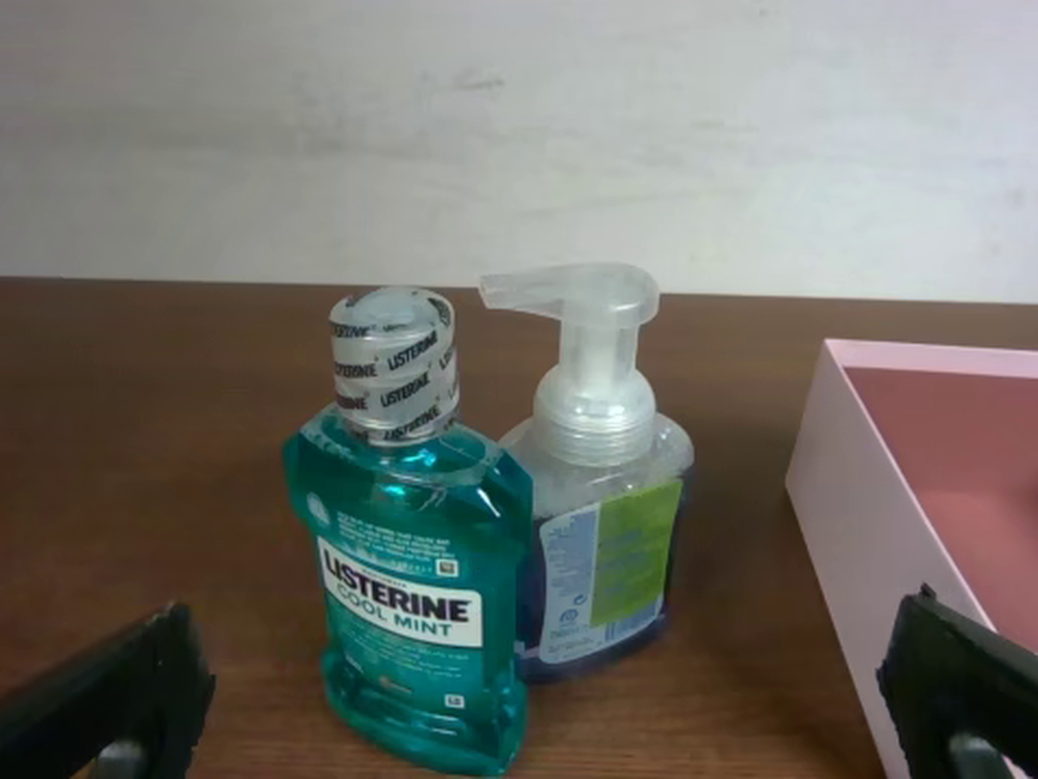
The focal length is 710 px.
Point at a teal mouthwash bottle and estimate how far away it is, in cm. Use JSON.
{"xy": [408, 488], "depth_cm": 18.6}
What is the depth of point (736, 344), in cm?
54.6
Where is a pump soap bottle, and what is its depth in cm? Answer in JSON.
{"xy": [606, 453], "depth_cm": 23.1}
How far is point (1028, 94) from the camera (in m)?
0.55
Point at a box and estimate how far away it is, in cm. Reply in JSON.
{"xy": [1017, 477], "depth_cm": 38.4}
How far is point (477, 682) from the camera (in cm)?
22.6
